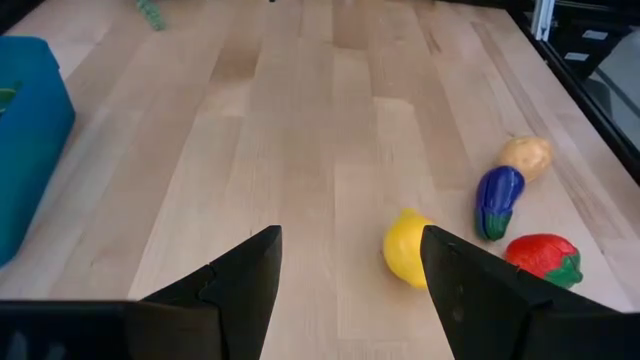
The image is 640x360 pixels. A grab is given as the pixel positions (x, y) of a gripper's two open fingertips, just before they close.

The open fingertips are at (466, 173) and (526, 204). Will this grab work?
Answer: Yes

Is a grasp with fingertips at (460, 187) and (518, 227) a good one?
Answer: Yes

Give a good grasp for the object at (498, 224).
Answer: [[460, 192], [517, 222]]

